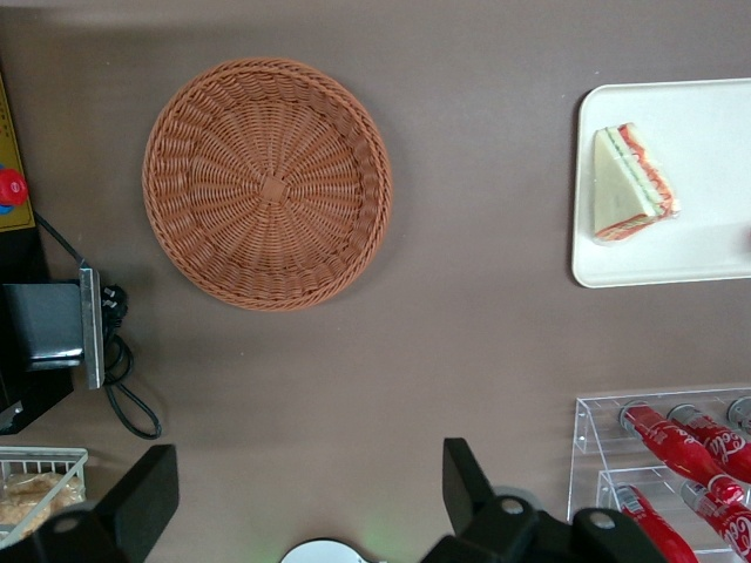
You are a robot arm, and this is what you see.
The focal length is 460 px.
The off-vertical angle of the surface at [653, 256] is 90 deg.
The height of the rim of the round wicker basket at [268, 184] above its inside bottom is 46 millimetres.
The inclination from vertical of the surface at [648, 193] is 49 deg.
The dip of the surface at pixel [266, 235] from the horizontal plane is 2 deg.
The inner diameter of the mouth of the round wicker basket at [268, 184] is 274 millimetres.
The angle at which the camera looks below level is 77 deg.
